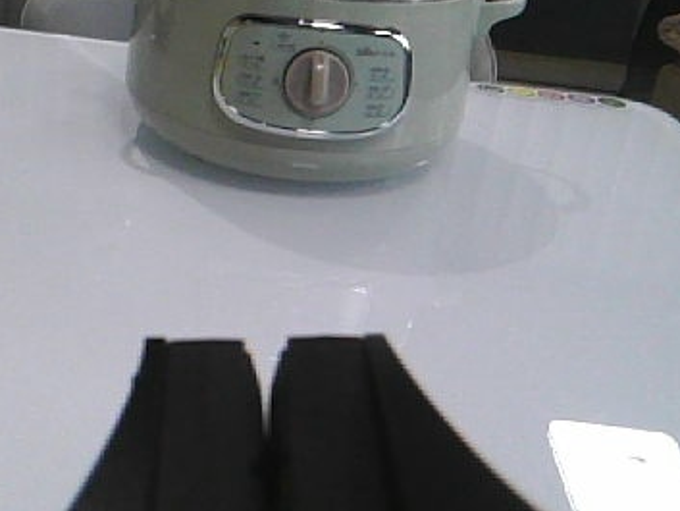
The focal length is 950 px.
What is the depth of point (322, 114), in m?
0.577
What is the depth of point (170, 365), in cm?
11.0
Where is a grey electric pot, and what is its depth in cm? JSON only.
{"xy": [303, 39], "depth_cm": 56.4}
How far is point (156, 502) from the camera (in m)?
0.088
